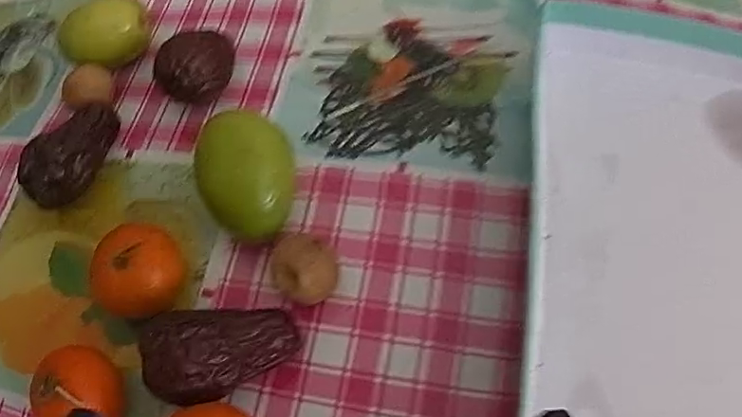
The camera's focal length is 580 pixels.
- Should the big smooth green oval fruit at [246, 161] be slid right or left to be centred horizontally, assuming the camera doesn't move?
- Right
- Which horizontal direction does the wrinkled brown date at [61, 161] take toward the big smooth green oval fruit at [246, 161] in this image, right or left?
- Right
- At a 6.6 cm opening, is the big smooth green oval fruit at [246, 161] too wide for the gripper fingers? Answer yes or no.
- No
